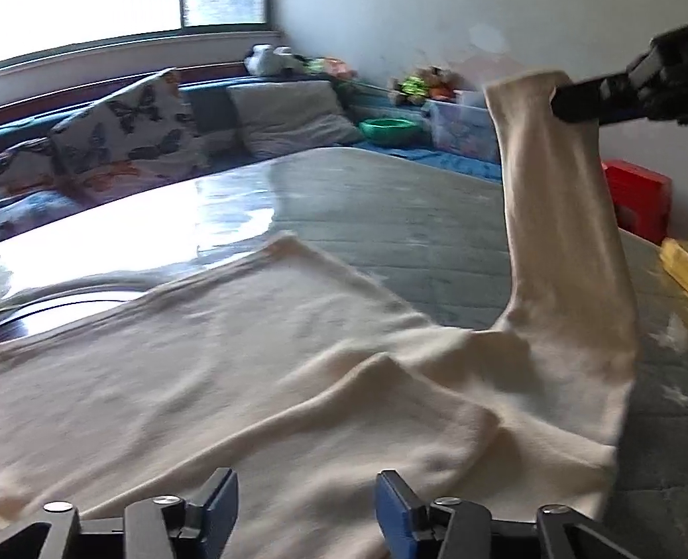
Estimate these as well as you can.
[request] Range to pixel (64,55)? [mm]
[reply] Close to 2164 millimeters.
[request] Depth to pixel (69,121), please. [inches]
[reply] Estimated at 66.3 inches.
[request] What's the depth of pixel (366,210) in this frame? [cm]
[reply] 53.8 centimeters from the camera.
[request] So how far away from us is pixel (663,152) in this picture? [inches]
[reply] Around 68.5 inches.
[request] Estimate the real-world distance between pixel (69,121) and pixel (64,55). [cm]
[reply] 86.8 centimeters or so.
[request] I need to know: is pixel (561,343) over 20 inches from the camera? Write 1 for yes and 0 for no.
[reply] 0
